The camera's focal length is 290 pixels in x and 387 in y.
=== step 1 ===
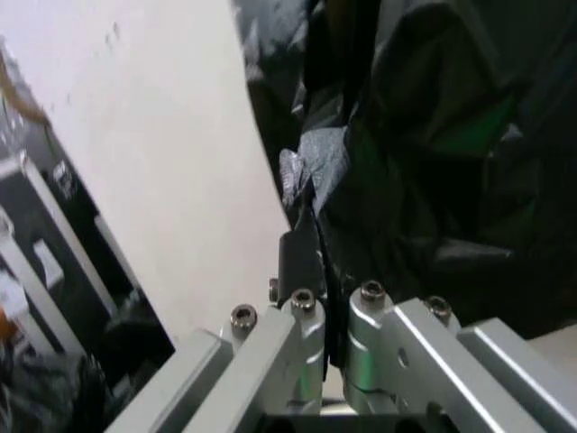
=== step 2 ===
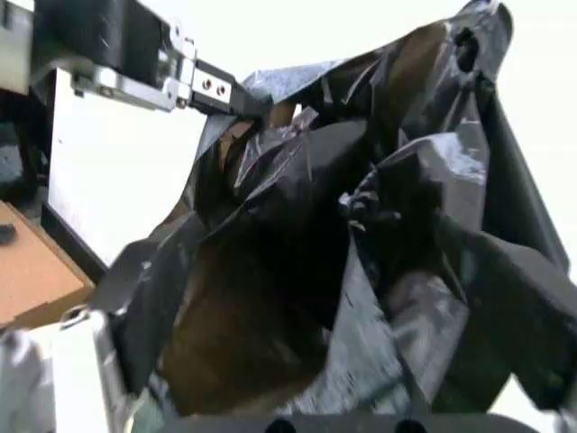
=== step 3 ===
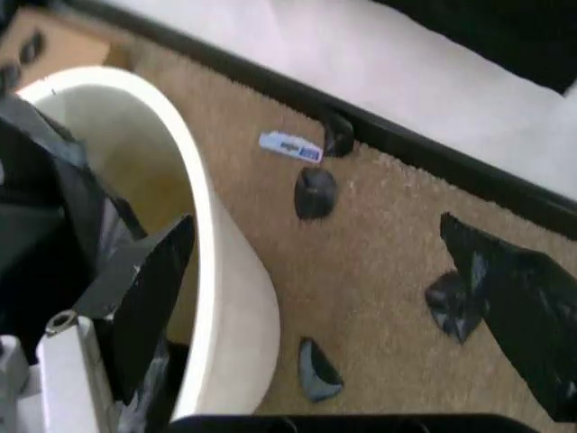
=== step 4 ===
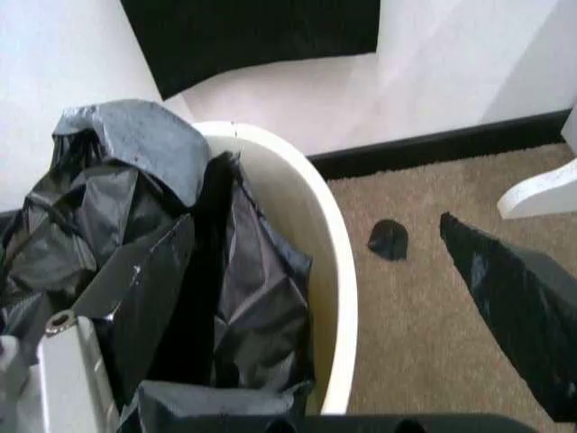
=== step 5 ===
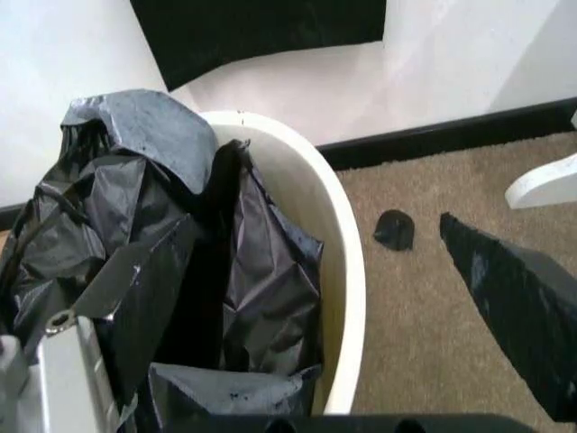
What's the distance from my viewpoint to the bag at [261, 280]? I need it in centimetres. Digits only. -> 17.3
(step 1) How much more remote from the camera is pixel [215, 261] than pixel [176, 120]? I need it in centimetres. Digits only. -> 9.7
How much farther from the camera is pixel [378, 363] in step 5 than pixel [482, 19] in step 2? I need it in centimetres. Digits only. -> 12.2
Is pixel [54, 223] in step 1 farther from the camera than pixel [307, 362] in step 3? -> yes
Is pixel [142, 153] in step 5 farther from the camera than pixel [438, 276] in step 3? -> no
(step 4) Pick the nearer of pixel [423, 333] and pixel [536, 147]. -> pixel [423, 333]
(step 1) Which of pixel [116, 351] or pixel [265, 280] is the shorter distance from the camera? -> pixel [265, 280]
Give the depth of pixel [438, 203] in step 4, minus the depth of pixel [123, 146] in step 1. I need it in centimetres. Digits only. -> -8.8
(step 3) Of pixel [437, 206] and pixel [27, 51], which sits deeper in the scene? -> pixel [27, 51]
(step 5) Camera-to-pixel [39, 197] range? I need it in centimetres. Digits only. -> 23.0
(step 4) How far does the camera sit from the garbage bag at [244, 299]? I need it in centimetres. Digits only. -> 17.7
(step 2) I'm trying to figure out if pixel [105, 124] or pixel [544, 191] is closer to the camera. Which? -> pixel [544, 191]
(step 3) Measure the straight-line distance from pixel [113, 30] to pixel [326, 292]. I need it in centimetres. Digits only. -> 61.2
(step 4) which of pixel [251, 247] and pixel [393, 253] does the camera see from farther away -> pixel [393, 253]
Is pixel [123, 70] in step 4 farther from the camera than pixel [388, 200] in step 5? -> no
